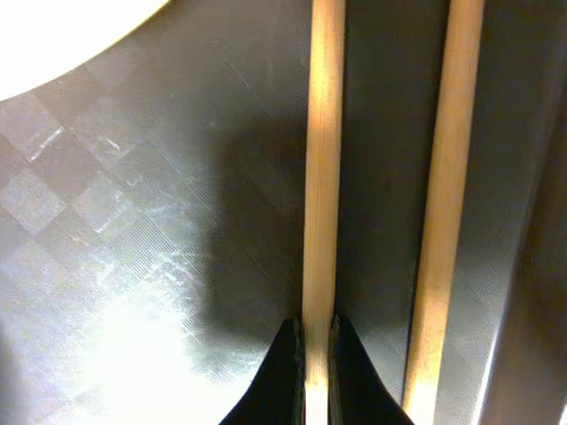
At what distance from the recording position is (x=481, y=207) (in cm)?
8.9

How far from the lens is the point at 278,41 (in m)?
0.084

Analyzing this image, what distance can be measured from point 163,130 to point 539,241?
0.306ft

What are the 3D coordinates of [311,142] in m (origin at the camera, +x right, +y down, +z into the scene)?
(0.006, -0.016, 0.085)

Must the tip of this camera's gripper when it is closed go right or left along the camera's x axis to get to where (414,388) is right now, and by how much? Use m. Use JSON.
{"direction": "right", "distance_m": 0.027}

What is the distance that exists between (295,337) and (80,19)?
0.271ft

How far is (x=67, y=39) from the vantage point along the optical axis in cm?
8.6

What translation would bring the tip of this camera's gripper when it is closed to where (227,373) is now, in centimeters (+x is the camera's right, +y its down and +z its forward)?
(-2.1, 0.8, 0.7)

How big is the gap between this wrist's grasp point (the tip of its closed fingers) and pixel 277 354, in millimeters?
24

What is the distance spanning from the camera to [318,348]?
9.1 cm

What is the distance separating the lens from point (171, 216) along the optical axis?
94mm

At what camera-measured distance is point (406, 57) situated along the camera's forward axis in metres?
0.083

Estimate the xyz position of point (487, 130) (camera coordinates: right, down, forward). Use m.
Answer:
(0.047, -0.019, 0.085)

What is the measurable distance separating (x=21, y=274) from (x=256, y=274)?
0.058m

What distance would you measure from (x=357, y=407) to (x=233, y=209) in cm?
5.2

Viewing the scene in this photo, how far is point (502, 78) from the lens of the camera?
0.082m

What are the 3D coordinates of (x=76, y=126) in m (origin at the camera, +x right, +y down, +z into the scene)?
(-0.047, -0.020, 0.090)

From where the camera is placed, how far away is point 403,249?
0.092 meters

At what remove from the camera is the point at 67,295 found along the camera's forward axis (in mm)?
99

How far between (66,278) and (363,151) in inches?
3.10

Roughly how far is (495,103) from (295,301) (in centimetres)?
6.7
